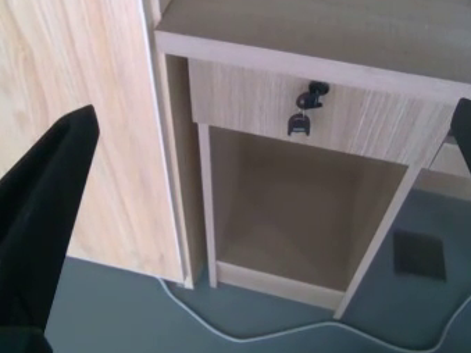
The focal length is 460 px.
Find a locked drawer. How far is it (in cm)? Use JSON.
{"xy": [386, 127], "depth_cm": 50.8}
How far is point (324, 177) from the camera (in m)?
1.054
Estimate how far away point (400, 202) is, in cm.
62.4
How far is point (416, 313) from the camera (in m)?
1.011
